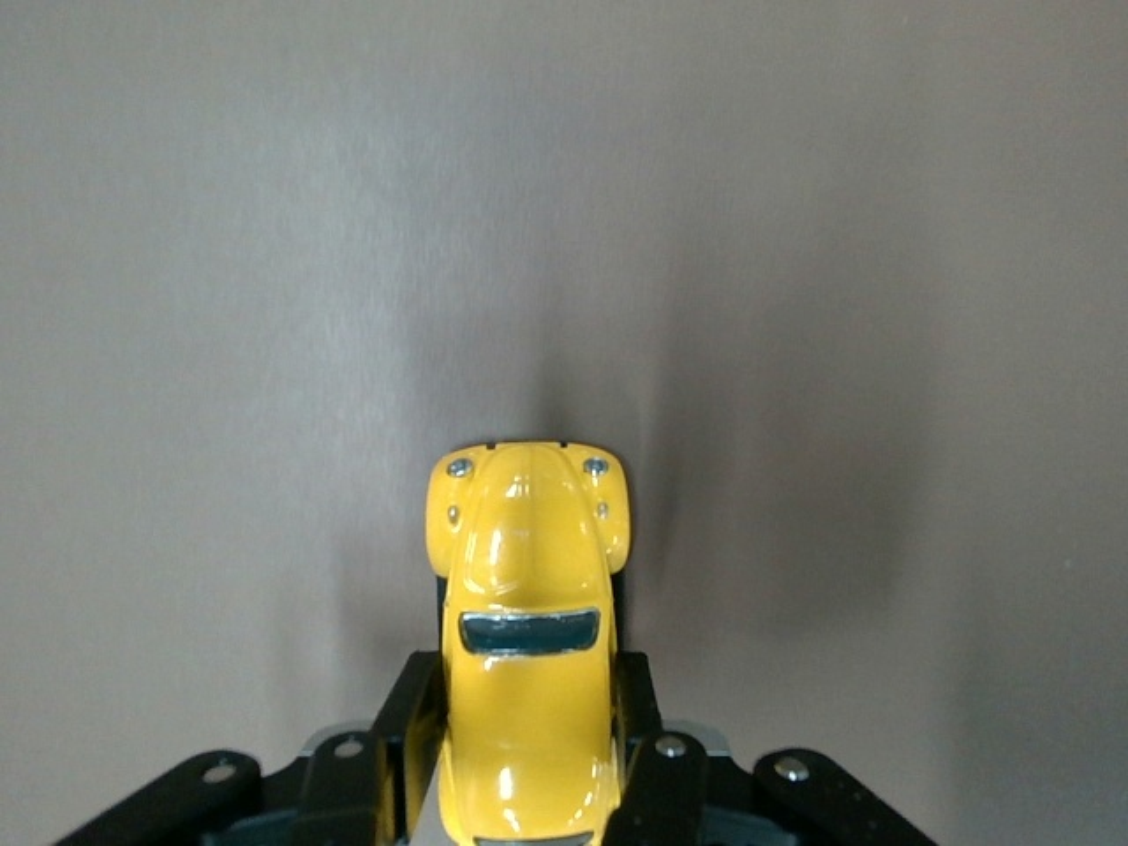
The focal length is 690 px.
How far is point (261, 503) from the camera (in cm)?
17.0
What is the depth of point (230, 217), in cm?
16.4
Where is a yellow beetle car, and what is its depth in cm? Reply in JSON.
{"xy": [526, 519], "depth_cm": 14.7}
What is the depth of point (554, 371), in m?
0.170
